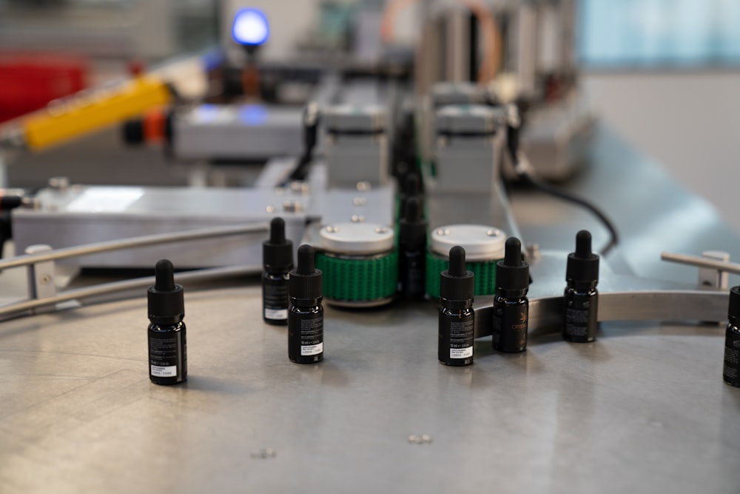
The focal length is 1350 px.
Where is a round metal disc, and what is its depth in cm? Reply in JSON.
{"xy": [470, 241], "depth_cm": 105.3}
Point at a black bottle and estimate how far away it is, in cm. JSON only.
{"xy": [166, 327], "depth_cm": 93.5}
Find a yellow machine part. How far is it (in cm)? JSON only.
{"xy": [93, 112], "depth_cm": 170.0}
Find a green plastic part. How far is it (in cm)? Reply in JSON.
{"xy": [359, 277], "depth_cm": 105.5}
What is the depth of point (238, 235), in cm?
113.9
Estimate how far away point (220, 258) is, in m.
1.142
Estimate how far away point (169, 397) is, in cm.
92.3
